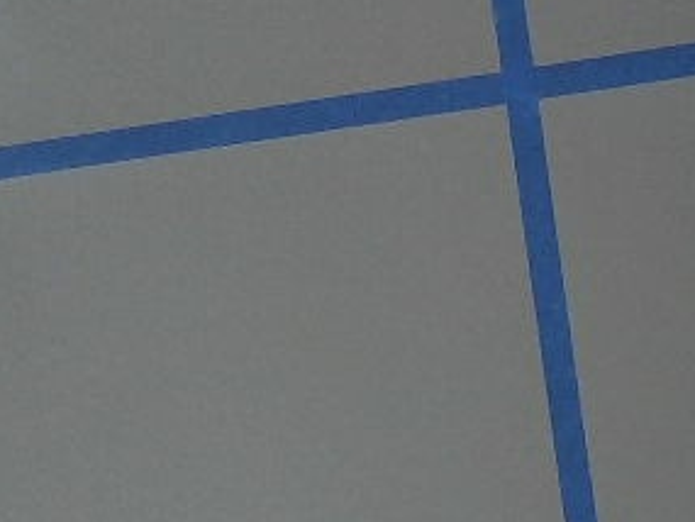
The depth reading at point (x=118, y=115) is 0.368 metres.
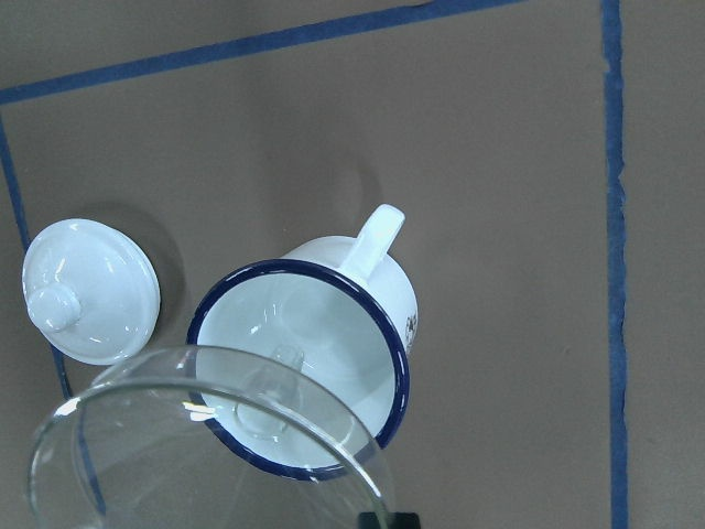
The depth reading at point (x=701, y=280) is 0.281 metres.
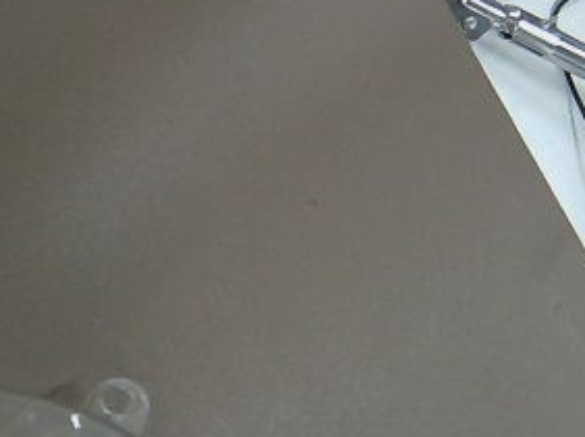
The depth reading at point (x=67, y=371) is 0.239 metres.
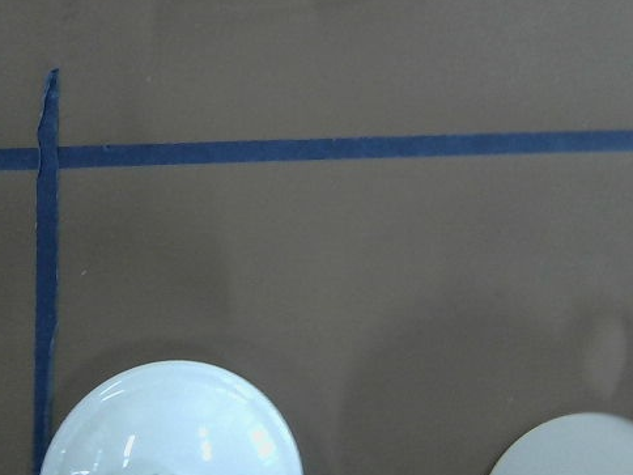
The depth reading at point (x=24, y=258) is 0.260 metres.
